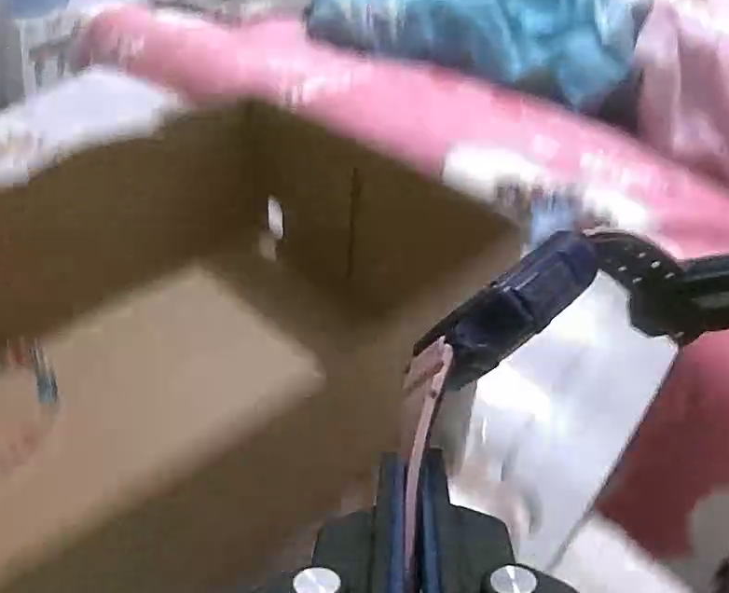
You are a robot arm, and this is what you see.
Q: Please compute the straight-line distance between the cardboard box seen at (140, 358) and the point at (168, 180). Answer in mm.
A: Close to 123 millimetres.
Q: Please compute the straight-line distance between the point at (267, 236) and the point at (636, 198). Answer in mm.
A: Close to 337 millimetres.
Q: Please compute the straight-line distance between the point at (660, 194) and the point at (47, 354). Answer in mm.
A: Close to 547 millimetres.
